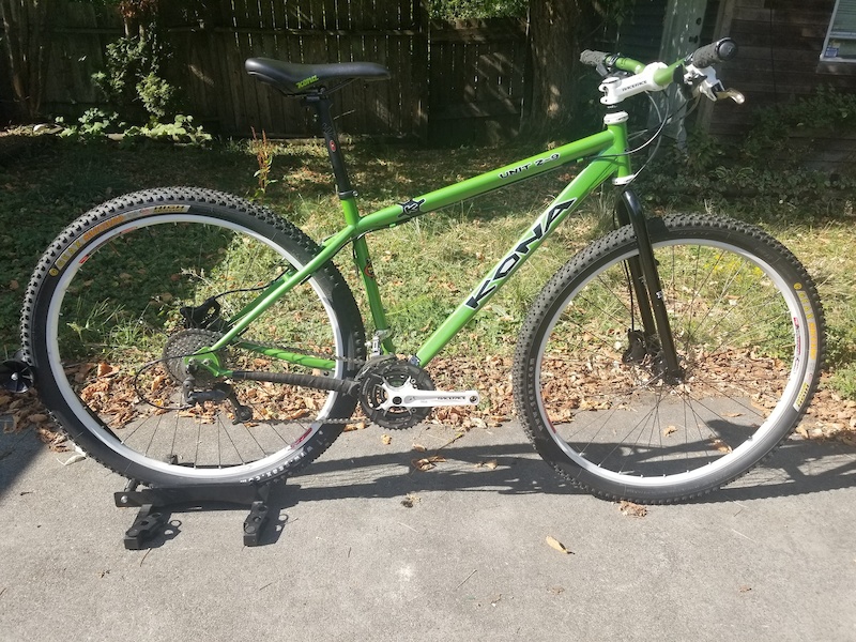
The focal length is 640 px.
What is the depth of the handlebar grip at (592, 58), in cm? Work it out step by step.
Endpoints: (579, 56), (605, 60)
True span ≈ 6.2 cm
Span in pixels = sqrt((605 - 579)^2 + (60 - 56)^2) = 26 px
Distance = focal length * true span / span in pixels = 640 * 6.2 / 26 = 152.6 cm
